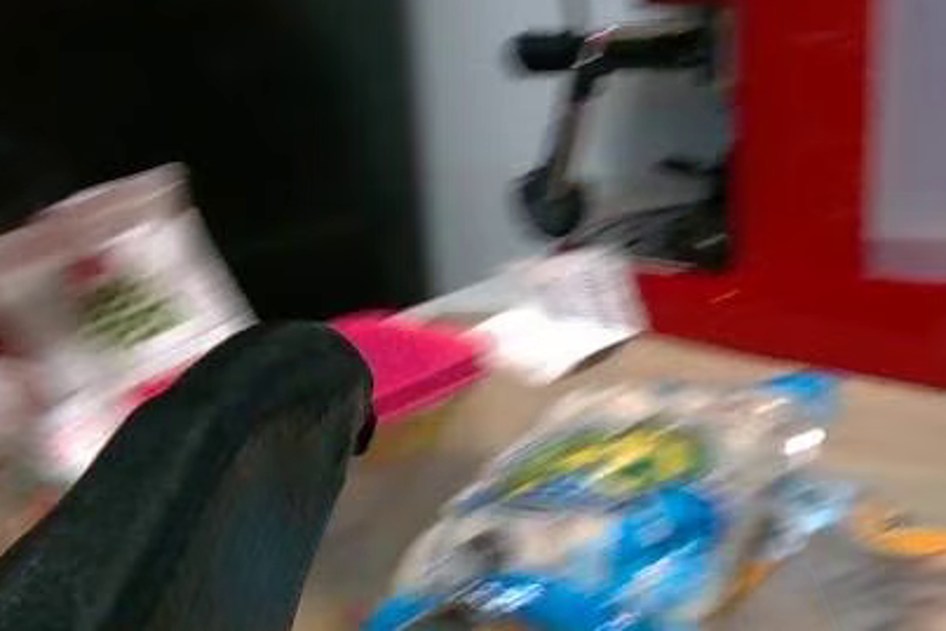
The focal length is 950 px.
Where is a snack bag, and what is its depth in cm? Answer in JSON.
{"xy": [613, 526], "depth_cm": 22.3}
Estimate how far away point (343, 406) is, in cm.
9.6
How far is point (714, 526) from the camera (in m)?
0.220
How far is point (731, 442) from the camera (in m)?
0.246
